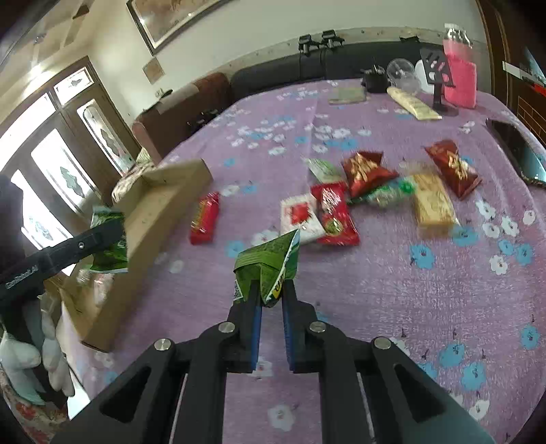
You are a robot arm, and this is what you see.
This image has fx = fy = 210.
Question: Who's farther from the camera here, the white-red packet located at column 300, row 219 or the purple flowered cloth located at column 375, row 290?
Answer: That would be the white-red packet.

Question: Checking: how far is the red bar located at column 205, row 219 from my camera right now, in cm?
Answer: Estimated at 22.5 cm.

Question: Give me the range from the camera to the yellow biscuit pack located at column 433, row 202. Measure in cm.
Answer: 14.1 cm or so.

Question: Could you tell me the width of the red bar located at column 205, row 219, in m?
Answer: I'd say 0.028 m.

